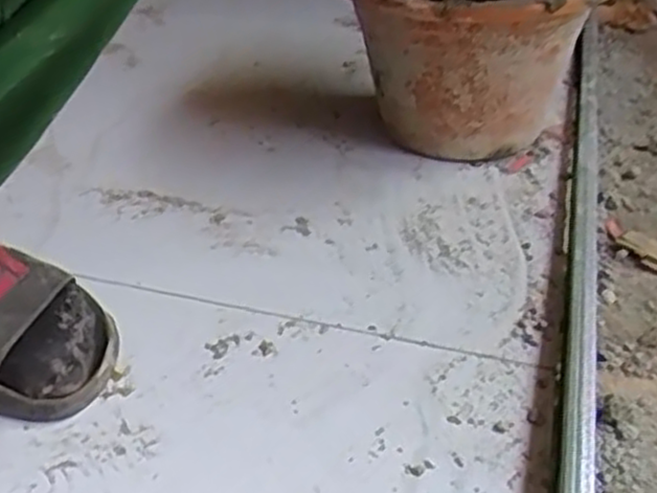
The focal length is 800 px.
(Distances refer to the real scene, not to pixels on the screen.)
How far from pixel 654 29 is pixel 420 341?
67.4 cm

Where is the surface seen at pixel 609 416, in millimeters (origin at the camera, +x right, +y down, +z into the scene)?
(186, 113, 545)

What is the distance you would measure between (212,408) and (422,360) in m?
0.136

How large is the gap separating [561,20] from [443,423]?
33.0cm

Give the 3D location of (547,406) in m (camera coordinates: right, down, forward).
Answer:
(0.130, 0.095, 0.486)

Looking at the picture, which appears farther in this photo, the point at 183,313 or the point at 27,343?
the point at 183,313

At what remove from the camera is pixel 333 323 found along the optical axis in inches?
21.64

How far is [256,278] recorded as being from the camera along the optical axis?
588 mm

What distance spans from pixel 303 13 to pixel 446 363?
709 millimetres

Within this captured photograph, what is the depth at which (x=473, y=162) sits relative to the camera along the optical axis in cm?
70.6

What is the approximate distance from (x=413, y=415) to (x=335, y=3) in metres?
0.704

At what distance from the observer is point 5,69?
0.329 m

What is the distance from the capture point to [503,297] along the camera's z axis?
22.41 inches

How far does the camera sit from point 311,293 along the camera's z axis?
1.884 feet

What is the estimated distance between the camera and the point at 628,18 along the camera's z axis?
103.0 cm

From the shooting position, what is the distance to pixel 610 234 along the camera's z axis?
2.471 feet

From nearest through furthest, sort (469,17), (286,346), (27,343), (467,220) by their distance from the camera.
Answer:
1. (27,343)
2. (286,346)
3. (469,17)
4. (467,220)

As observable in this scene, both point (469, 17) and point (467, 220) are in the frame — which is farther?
point (467, 220)

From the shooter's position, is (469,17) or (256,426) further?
(469,17)

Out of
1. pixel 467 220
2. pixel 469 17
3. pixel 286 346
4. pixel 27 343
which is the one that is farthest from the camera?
pixel 467 220

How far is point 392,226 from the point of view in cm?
64.0

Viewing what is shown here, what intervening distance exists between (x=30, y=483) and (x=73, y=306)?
0.395 feet

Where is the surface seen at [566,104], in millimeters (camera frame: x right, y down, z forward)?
(241, -144, 826)
